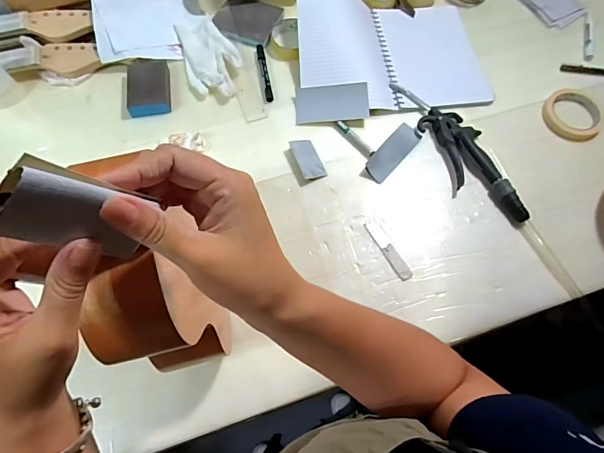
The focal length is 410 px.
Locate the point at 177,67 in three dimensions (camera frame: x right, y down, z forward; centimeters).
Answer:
(-22.9, -29.4, 75.2)

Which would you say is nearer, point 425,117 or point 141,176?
point 141,176

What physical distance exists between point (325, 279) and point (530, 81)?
0.550 meters

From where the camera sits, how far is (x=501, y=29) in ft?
2.744

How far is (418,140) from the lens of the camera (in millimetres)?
690

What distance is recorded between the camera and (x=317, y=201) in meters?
0.650

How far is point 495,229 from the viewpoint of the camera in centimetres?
63.2

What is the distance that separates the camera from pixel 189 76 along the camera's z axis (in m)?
0.745

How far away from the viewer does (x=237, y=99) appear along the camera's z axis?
727 millimetres

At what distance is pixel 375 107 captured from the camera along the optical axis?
2.319ft

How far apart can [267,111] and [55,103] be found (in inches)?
14.70

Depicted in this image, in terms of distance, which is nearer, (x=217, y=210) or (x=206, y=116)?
(x=217, y=210)

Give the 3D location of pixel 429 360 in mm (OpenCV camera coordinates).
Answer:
(95, 100, 304)

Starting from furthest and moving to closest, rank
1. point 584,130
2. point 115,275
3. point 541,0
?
point 541,0
point 584,130
point 115,275

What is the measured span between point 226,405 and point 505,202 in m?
0.511

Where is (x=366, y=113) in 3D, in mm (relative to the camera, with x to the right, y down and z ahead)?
(111, -193, 700)

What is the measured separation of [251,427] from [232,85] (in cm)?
78.2

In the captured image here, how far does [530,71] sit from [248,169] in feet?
1.877

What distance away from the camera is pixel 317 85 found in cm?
72.4

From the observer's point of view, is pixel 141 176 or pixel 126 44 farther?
pixel 126 44

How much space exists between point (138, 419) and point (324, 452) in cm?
35.2

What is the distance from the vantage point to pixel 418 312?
1.904 feet

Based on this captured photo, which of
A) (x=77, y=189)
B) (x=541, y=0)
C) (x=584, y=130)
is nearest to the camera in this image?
(x=77, y=189)
